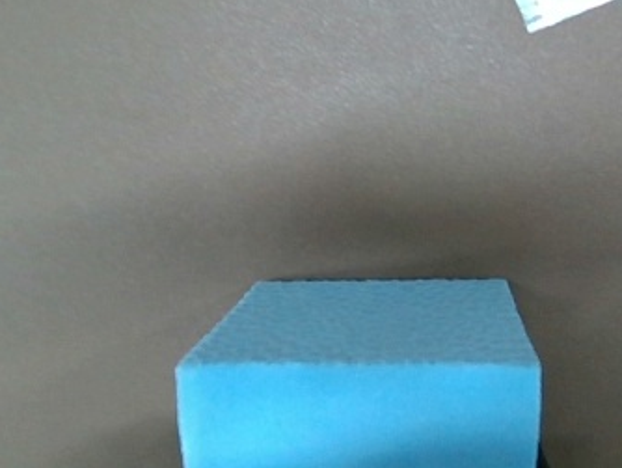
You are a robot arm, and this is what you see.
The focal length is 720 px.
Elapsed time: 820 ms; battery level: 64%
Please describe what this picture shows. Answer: The picture shows a blue, foam-like block at the bottom edge against a plain brownish-grey surface, with the corner of a white item at the upper right.
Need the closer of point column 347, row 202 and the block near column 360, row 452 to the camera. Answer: block near column 360, row 452
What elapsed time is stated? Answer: The stated elapsed time is 820 ms.
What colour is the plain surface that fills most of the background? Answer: Brownish grey
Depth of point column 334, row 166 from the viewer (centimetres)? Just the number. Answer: 16.2
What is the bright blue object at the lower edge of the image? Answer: It appears to be a block of foam-like material with a textured face.
